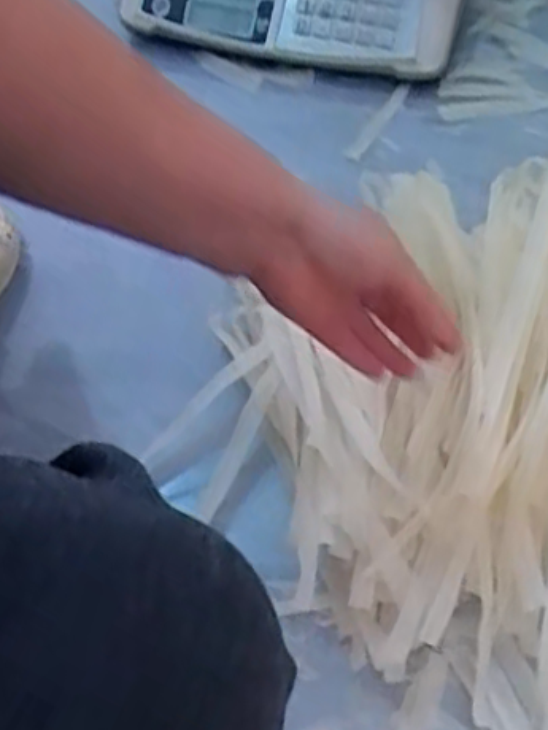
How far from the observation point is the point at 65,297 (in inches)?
34.10

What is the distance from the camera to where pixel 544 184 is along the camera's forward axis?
2.259 feet

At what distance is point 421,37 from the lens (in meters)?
0.950

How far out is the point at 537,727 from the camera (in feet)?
1.942

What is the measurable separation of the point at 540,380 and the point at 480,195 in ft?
0.848

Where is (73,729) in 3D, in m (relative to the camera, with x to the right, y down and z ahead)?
(-0.053, 0.097, 0.233)

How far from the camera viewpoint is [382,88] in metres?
0.976

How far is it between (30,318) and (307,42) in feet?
1.293

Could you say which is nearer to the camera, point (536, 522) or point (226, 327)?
point (536, 522)

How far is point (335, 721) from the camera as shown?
2.018 ft

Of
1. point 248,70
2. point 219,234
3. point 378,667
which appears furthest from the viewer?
point 248,70

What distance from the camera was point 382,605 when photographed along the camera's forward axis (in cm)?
62.2

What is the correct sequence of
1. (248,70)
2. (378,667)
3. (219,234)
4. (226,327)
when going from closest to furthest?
(219,234)
(378,667)
(226,327)
(248,70)

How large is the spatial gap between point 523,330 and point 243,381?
0.231 m

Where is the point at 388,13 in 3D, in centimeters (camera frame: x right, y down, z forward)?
(11.5, -33.9, 94.4)

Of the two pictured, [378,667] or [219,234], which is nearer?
[219,234]

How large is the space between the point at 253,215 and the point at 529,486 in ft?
1.025

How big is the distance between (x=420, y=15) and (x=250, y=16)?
6.74 inches

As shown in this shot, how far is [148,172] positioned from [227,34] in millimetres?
594

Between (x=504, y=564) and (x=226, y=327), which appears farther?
(x=226, y=327)

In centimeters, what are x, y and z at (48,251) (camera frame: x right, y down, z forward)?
(-20.4, -9.9, 87.3)

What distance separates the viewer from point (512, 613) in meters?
0.608

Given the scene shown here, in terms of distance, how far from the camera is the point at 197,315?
2.646 feet
